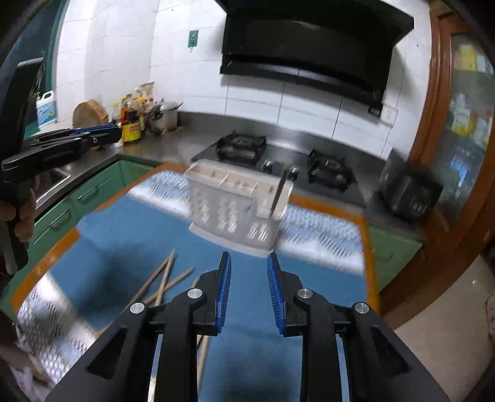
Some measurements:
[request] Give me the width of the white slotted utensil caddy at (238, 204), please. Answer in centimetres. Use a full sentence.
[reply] The breadth of the white slotted utensil caddy at (238, 204) is about 18.5 centimetres.
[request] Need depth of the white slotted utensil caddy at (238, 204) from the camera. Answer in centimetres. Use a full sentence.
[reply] The white slotted utensil caddy at (238, 204) sits 32.8 centimetres from the camera.
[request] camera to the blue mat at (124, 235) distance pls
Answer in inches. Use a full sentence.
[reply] In camera coordinates, the blue mat at (124, 235) has a depth of 14.7 inches.
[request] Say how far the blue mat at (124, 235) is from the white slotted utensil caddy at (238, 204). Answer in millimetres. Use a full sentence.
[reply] The 3D distance between the blue mat at (124, 235) and the white slotted utensil caddy at (238, 204) comes to 282 millimetres.
